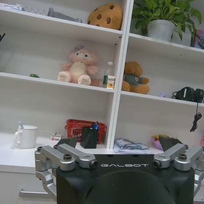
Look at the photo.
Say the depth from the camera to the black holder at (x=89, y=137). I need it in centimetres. Approximately 94.3 cm.
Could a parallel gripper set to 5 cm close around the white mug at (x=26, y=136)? No.
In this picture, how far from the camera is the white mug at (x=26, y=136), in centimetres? Approximately 79.0 cm.
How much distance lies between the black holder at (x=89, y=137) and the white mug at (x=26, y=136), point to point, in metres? Approximately 0.315 m.
